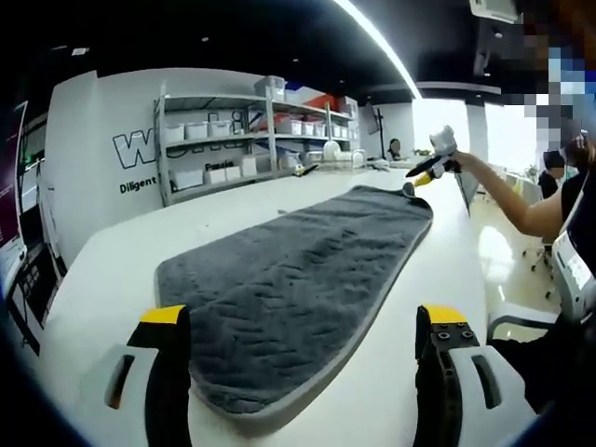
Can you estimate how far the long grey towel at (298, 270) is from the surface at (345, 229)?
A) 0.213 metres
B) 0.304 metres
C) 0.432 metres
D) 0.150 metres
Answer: D) 0.150 metres
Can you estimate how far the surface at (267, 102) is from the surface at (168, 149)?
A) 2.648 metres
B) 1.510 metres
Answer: B) 1.510 metres
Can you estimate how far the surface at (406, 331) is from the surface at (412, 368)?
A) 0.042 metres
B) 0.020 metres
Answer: A) 0.042 metres
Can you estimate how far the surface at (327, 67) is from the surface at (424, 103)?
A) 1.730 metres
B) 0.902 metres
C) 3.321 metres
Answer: C) 3.321 metres
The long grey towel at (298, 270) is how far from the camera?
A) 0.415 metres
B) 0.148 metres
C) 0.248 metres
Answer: C) 0.248 metres
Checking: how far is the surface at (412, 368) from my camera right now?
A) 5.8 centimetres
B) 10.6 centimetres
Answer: B) 10.6 centimetres
